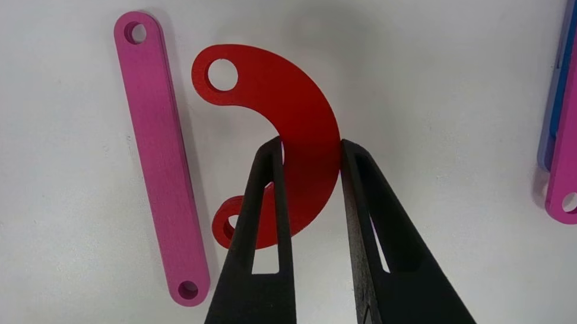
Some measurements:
### How wide must the gripper open to fit around the pink bar? (in cm) Number only.
2.0

### How far does the pink bar extend at its longest? (in cm) Number only.
12.9

